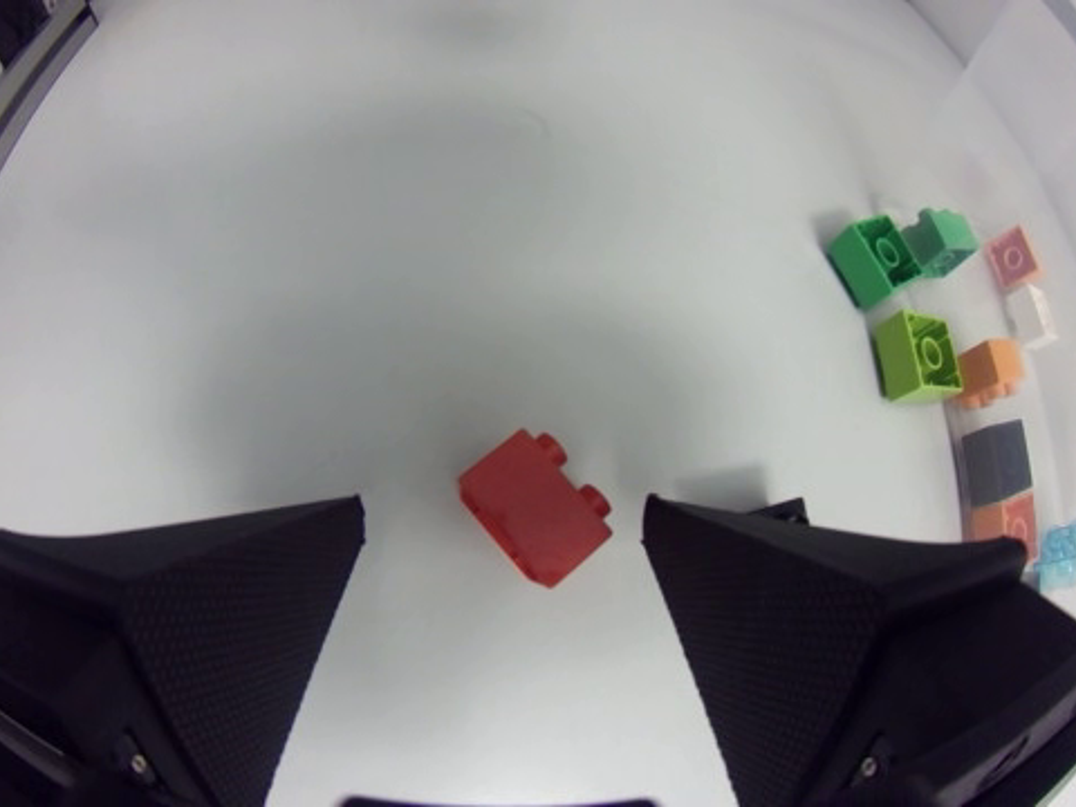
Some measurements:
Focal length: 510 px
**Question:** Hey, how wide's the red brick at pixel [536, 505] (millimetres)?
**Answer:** I'd put it at 21 millimetres.

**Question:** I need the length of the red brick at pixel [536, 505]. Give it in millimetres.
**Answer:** It's about 31 millimetres long.

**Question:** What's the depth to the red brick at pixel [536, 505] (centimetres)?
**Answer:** Looks like 10.7 centimetres.

